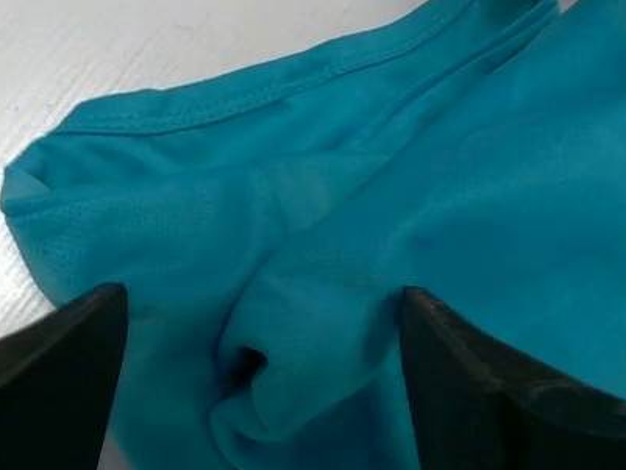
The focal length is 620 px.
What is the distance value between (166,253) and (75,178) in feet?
0.136

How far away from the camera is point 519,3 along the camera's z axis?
24.5 cm

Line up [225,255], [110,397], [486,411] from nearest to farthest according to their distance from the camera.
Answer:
[486,411]
[110,397]
[225,255]

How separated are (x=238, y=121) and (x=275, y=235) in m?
0.052

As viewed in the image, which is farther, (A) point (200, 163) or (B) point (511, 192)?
(A) point (200, 163)

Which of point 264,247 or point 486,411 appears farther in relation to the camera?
point 264,247

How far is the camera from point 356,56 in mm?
221

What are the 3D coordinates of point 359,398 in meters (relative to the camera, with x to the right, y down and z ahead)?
(0.012, 0.042, 0.158)

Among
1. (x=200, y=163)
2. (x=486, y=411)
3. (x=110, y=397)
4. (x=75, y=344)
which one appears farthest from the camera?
(x=200, y=163)

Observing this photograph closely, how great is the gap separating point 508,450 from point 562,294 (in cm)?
10.9

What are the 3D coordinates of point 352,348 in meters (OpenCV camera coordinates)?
(0.009, 0.027, 0.147)

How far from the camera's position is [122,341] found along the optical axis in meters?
0.147

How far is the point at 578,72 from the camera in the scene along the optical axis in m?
0.192

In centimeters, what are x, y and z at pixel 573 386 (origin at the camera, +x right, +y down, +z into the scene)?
(3.7, 2.2, 8.9)

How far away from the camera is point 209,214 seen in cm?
16.4

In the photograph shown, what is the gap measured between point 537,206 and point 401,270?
45 millimetres

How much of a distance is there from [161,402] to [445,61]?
0.159 m

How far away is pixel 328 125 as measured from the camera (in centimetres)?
21.1

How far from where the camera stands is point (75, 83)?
0.189 m

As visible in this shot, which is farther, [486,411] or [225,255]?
[225,255]

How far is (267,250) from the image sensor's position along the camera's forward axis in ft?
0.544

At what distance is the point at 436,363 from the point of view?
0.379 feet

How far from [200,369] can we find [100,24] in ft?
0.383
